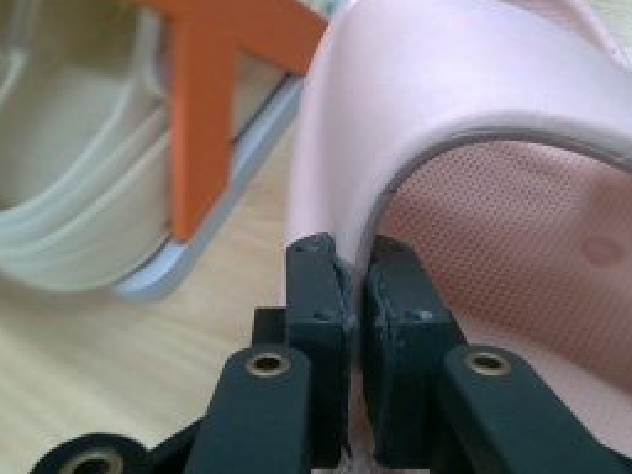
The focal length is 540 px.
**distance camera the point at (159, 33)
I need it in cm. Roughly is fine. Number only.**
20

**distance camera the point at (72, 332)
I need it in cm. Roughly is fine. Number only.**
24

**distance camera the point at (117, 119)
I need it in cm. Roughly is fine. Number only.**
20

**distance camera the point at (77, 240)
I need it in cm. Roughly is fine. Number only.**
20

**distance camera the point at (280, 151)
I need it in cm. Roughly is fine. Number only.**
27

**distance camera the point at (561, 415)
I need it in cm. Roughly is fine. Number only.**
6

